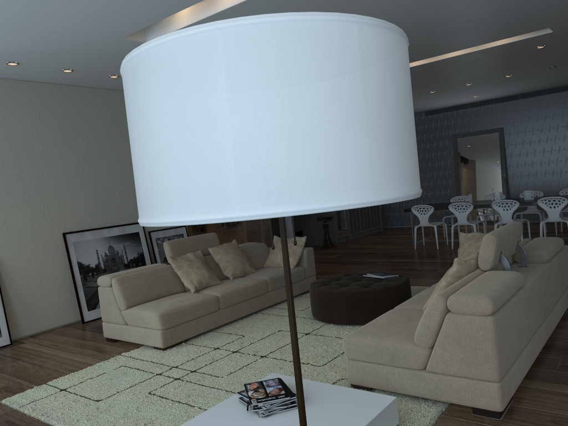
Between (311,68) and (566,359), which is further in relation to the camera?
(566,359)

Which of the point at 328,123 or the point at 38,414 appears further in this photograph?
the point at 38,414

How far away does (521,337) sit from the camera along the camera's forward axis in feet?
10.2

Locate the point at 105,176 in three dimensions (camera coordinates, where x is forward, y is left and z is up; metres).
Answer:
(6.61, 2.41, 0.50)

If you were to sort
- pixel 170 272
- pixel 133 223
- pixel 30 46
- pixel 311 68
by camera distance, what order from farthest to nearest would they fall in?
1. pixel 133 223
2. pixel 170 272
3. pixel 30 46
4. pixel 311 68

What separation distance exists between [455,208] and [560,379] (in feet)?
20.7

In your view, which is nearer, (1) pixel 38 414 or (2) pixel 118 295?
(1) pixel 38 414

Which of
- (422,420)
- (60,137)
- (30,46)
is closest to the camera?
(422,420)

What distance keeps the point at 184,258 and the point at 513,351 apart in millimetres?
3585

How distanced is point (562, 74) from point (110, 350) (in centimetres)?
919

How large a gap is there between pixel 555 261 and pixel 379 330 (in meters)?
1.87

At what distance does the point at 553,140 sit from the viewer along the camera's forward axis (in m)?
11.1

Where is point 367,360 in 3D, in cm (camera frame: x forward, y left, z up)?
(322, -55, -96)

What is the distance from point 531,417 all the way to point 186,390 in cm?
225

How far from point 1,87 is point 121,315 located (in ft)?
9.91

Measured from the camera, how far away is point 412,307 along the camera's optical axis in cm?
383

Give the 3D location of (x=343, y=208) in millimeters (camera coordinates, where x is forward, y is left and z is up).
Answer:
(929, -112, 9)

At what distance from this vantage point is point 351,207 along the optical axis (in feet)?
3.07

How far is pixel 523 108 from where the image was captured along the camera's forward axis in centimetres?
1137

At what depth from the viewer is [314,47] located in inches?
35.7

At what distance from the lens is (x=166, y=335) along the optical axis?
4.57m

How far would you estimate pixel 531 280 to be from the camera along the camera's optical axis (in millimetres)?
3453

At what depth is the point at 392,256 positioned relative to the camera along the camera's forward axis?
8.69m
